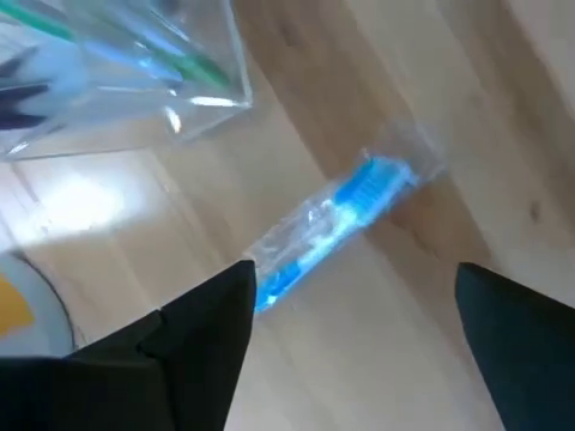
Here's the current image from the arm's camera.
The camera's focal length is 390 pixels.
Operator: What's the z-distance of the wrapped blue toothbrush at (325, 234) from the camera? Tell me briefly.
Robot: Measured from the camera, the wrapped blue toothbrush at (325, 234) is 17.1cm away.
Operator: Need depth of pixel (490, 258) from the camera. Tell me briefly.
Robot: Looking through the camera, pixel (490, 258) is about 14.5cm away.
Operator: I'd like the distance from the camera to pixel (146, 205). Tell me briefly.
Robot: In this image, the depth of pixel (146, 205) is roughly 22.5cm.
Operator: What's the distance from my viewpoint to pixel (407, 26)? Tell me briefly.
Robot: The camera sees pixel (407, 26) at a depth of 14.2cm.
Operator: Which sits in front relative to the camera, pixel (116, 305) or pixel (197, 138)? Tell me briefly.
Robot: Looking at pixel (116, 305) and pixel (197, 138), the camera sits closer to pixel (197, 138).
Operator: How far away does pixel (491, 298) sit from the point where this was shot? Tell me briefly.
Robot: Seen from the camera, pixel (491, 298) lies at a depth of 8.4cm.
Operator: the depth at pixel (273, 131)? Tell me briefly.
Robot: The range from the camera to pixel (273, 131) is 17.8cm.
